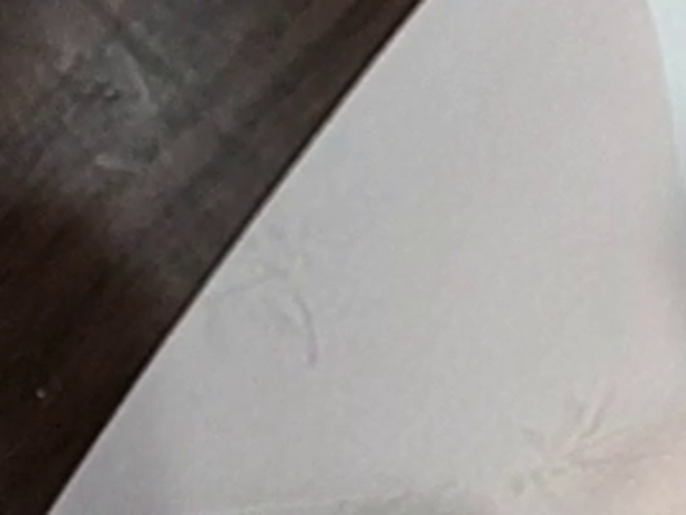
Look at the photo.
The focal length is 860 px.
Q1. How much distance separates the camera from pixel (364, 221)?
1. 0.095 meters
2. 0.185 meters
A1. 1

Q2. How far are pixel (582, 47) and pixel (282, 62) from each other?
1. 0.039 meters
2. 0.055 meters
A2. 1

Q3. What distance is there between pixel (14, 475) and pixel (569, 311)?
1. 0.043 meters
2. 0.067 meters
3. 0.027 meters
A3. 2

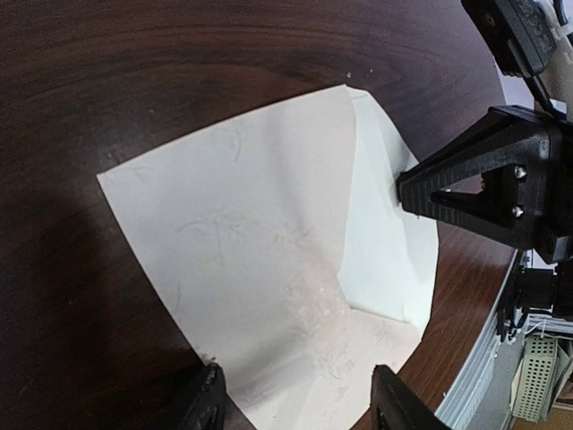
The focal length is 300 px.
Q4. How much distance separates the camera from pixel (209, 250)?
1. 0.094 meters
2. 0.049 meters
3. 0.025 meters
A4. 1

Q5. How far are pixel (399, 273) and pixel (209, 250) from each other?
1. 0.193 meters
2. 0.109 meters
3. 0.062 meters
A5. 2

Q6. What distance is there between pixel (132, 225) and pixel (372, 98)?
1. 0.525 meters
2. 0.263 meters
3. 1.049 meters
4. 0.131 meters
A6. 4

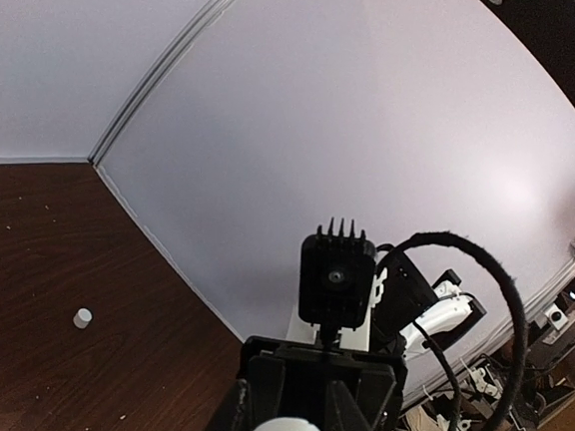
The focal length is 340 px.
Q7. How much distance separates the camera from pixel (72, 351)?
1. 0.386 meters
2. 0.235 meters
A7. 1

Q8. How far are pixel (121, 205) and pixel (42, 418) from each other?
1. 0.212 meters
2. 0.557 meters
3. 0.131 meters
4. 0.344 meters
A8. 2

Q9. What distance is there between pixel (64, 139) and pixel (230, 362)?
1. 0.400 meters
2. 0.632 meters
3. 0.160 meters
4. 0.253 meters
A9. 2

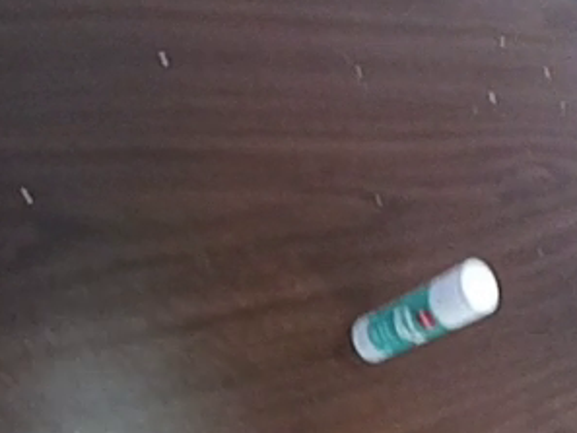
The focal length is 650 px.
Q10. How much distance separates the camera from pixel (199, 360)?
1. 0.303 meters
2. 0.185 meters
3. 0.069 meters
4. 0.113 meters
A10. 1

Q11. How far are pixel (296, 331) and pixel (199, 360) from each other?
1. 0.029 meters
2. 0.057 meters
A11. 2

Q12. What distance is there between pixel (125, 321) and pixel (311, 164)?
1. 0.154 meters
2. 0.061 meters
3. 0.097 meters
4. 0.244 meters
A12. 1

